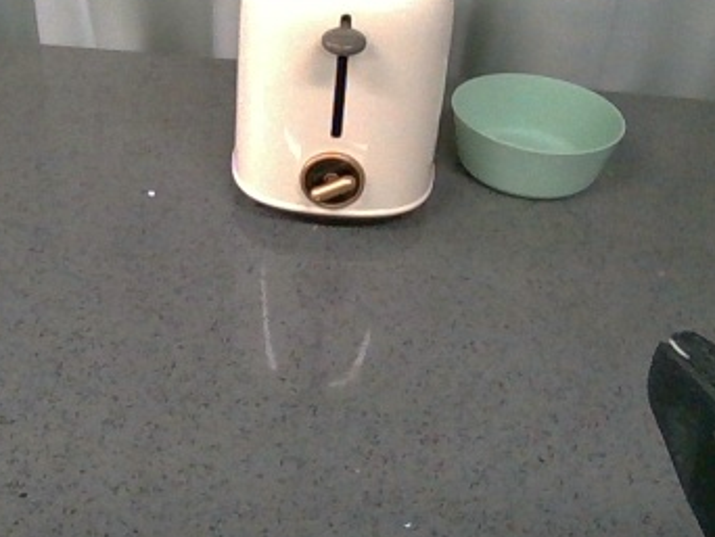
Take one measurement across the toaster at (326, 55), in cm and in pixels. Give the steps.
Actual size ≈ 12.3 cm
Edges: (238, 51), (447, 62)
Apparent size = √((447 - 238)² + (62 - 51)²) = 209 px
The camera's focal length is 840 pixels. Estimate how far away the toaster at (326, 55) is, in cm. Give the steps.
Distance from the camera = focal length · actual size / apparent size = 840 · 12.3 / 209 = 49.4 cm
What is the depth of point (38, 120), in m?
0.68
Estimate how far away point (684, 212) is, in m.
0.57
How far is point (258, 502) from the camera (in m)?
0.36
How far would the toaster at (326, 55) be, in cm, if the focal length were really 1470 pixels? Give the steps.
Distance from the camera = focal length · actual size / apparent size = 1470 · 12.3 / 209 = 86.5 cm
